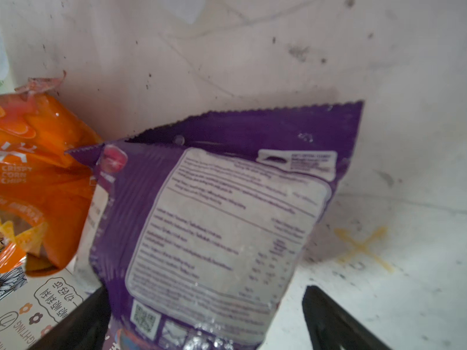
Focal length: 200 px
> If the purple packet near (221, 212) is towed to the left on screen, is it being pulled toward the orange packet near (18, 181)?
yes
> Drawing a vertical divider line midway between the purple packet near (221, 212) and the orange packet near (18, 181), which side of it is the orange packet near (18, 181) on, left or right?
left
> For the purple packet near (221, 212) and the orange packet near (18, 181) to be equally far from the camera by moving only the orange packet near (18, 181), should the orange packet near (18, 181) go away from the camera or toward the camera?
toward the camera
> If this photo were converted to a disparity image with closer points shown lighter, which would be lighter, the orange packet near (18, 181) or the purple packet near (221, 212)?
the purple packet
